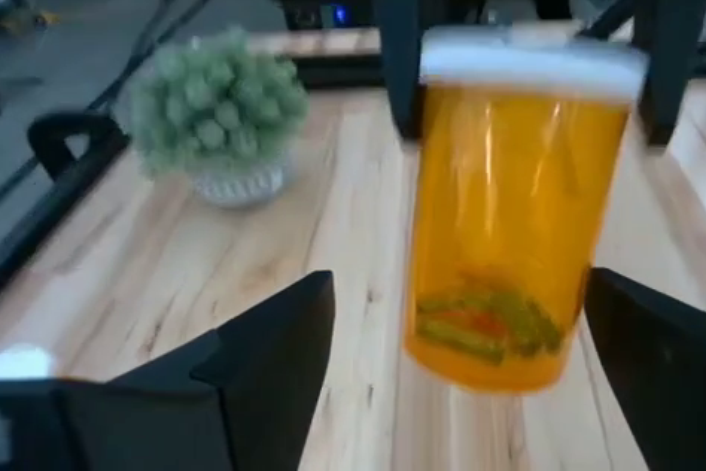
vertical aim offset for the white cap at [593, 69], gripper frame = 49 mm up.
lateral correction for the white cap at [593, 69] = 20 mm to the right.
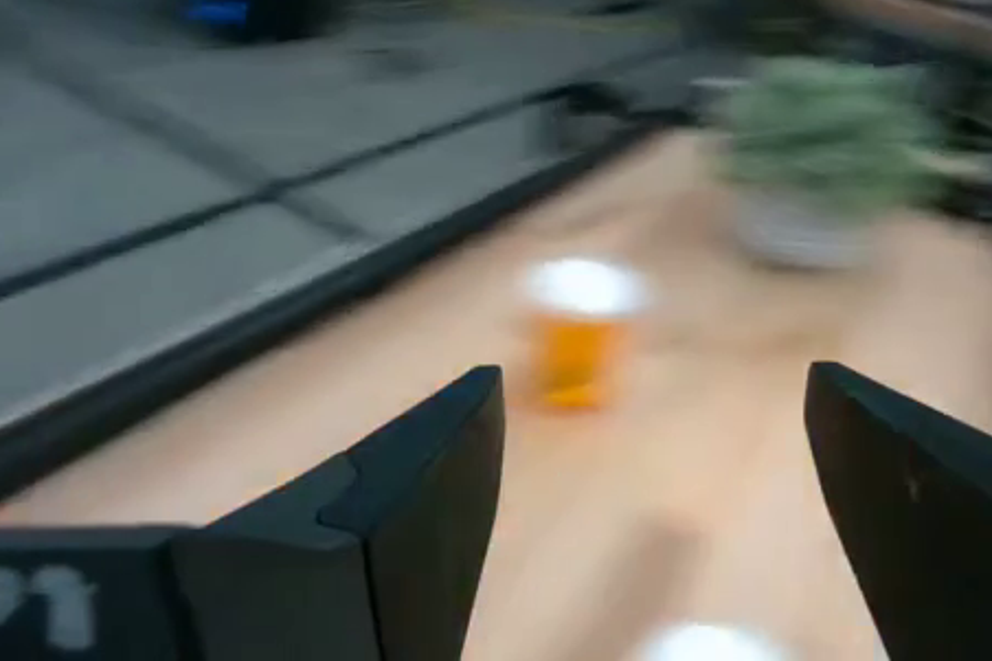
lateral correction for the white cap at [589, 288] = 15 mm to the left.
